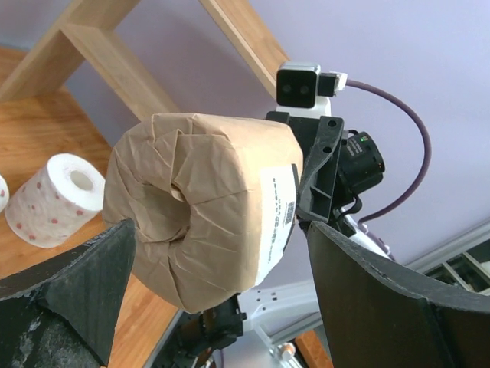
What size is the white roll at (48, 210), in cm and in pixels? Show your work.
Real span ≈ 15.2 cm
Endpoints: (21, 237), (93, 166)
Span in the image = √((93 - 21)² + (237 - 166)²) = 101 px
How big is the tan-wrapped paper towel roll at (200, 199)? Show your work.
Real span ≈ 10.7 cm
Endpoints: (188, 311), (210, 116)
Span in the image = √((210 - 188)² + (311 - 116)²) = 196 px
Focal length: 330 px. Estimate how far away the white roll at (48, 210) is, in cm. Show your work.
Distance from the camera = focal length × real span / span in the image = 330 × 15.2 / 101 = 49.7 cm
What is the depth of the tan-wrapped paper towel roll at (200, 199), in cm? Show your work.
Distance from the camera = focal length × real span / span in the image = 330 × 10.7 / 196 = 18.0 cm
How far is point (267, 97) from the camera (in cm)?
79.7
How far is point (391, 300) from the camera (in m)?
0.076
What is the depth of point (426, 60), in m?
0.694
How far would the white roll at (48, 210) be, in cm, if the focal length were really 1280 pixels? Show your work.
Distance from the camera = focal length × real span / span in the image = 1280 × 15.2 / 101 = 192.6 cm
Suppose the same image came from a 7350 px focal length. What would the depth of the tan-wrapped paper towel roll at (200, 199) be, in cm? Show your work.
Distance from the camera = focal length × real span / span in the image = 7350 × 10.7 / 196 = 401.2 cm
